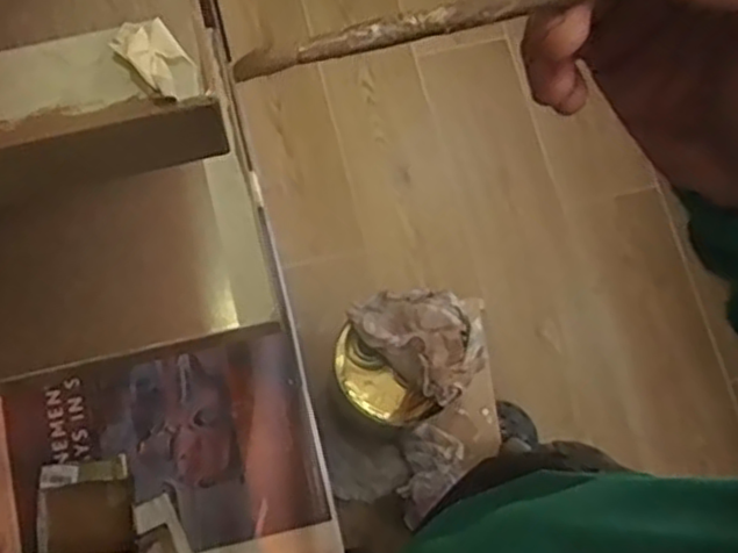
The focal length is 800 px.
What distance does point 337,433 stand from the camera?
3.776 feet

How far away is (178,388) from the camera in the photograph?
2.284 ft

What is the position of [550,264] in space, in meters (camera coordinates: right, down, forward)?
(0.341, -0.023, 1.533)

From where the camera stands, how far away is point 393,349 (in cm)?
97.1

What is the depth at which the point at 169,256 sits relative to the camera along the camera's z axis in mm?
489

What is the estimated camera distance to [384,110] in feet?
5.54

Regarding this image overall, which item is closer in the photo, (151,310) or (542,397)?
(151,310)

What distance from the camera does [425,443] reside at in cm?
112.7

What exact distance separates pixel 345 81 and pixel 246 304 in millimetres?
1247

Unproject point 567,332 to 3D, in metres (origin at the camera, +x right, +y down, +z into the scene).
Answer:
(0.369, 0.105, 1.516)

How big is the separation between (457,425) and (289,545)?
537mm

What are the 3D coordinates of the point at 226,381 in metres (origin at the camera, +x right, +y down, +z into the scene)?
(-0.126, 0.093, 0.701)

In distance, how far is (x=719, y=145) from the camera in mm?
278

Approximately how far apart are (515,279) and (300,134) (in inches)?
20.39

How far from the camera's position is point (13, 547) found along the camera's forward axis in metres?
0.66

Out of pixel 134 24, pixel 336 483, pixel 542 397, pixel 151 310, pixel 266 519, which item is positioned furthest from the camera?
pixel 542 397

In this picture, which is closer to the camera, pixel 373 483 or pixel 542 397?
pixel 373 483

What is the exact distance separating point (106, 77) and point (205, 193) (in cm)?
29.5

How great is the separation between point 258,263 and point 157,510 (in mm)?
293

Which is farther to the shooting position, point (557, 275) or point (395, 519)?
point (557, 275)

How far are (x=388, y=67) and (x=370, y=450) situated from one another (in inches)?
34.14

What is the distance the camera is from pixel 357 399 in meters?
0.98

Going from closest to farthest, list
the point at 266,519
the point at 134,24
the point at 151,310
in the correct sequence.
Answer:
1. the point at 134,24
2. the point at 151,310
3. the point at 266,519
